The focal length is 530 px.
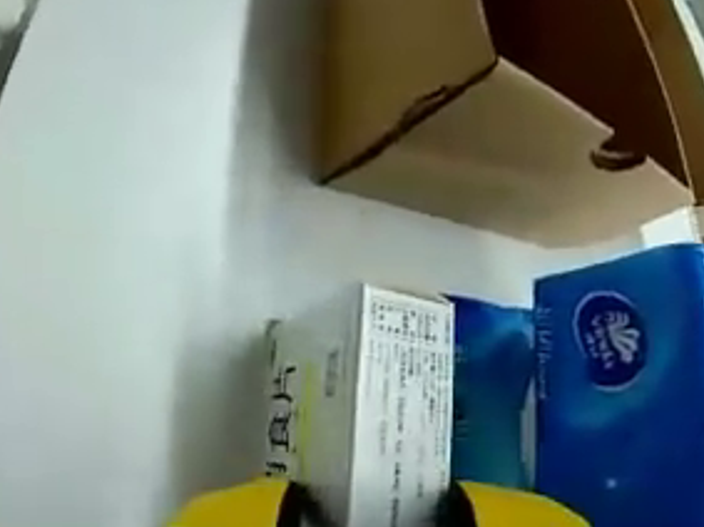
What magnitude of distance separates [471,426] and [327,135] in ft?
0.411

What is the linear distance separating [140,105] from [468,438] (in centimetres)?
15.3

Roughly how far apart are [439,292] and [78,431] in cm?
15.4

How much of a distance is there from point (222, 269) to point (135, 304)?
3.3cm

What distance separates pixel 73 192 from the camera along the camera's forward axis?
0.488 feet

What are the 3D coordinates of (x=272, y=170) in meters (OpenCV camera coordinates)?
(-0.030, -0.035, 0.194)

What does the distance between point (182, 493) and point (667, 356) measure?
0.139m

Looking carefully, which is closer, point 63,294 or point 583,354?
point 583,354

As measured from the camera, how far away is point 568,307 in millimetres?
124

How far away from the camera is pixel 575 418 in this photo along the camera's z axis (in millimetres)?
115

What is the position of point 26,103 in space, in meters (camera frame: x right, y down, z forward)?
(-0.109, -0.053, 0.144)

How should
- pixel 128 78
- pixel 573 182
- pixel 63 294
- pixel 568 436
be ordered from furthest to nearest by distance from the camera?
pixel 573 182
pixel 128 78
pixel 63 294
pixel 568 436

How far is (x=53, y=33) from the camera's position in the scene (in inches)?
6.06

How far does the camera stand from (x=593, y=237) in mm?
254

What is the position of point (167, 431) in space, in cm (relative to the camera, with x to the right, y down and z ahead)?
(-5.6, 5.2, 14.8)

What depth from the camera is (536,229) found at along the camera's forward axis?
0.247 m

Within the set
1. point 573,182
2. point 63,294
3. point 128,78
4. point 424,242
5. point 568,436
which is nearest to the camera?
point 568,436

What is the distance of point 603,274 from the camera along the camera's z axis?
118mm

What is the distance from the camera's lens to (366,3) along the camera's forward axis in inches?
7.79

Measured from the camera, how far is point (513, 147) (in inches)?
6.73

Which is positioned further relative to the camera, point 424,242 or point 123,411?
point 424,242

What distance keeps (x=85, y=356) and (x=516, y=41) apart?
0.306 meters

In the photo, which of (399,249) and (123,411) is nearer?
(123,411)
